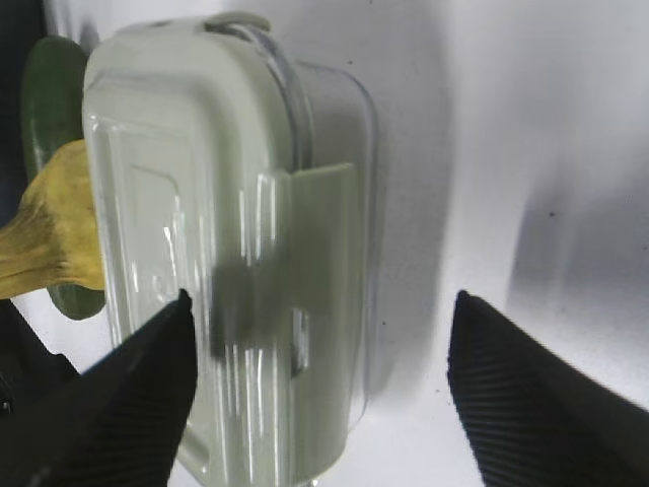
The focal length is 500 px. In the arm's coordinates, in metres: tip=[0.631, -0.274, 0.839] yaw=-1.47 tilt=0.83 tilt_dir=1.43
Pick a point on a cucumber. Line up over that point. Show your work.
Cucumber: at (53, 78)
Going straight down, the gripper lands at: (322, 329)
Offset right in the image ≈ -0.223 m
Offset up in the image ≈ 0.064 m
Image right, in the arm's axes = (cos(yaw), sin(yaw)) = (cos(-1.47), sin(-1.47)) = (0.101, -0.995)
Image up, in the arm's axes = (-sin(yaw), cos(yaw)) = (0.995, 0.101)
Move = offset right × image right + offset up × image up = -0.223 × (0.101, -0.995) + 0.064 × (0.995, 0.101) = (0.041, 0.228) m
New position = tip + move = (0.631, -0.274) + (0.041, 0.228) = (0.672, -0.046) m
Length of the move = √(0.041² + 0.228²) = 0.232 m
Lined up to begin with (within 0.02 m)? 0.232 ≥ 0.02, so no
